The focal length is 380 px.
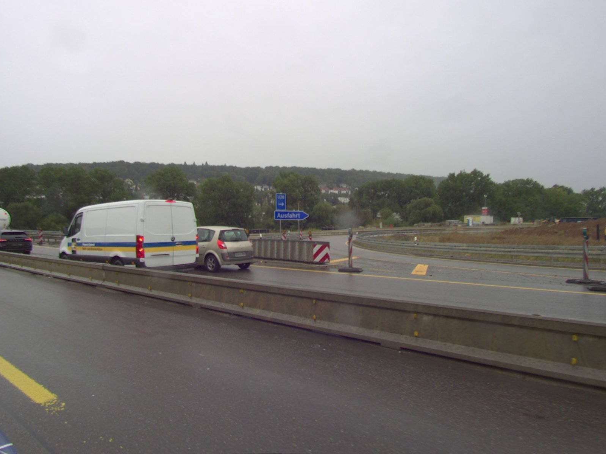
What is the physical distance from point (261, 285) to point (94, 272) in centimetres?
455

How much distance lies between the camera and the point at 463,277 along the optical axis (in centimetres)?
1195

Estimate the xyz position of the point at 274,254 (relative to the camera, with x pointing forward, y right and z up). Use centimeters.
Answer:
(1729, -134, -122)

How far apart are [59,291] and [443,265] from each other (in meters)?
14.5

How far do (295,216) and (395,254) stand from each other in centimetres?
1134

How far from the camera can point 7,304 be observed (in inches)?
291

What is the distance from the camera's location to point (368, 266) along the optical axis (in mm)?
16535

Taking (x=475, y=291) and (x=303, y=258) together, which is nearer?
(x=475, y=291)

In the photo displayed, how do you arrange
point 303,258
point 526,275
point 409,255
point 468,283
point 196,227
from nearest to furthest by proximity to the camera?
point 196,227, point 468,283, point 526,275, point 303,258, point 409,255

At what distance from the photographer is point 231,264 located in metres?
12.4

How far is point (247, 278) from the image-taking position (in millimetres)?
11984

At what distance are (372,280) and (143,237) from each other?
255 inches

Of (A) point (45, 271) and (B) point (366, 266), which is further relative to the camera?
(B) point (366, 266)

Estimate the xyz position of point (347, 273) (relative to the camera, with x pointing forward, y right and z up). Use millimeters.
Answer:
(12945, 1472, -1539)

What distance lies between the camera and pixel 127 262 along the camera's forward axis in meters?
9.95

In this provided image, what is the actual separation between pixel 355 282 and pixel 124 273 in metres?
6.19

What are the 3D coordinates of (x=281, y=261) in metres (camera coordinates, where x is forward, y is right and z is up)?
(17.43, -1.01, -1.54)

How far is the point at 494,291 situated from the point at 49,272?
12931 millimetres

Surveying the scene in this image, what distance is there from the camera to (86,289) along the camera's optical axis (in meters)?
9.82

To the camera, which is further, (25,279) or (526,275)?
(526,275)

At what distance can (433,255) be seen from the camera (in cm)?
2751

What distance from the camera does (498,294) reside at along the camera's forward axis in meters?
8.74

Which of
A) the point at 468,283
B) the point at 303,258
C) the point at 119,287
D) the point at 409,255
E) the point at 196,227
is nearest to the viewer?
the point at 119,287
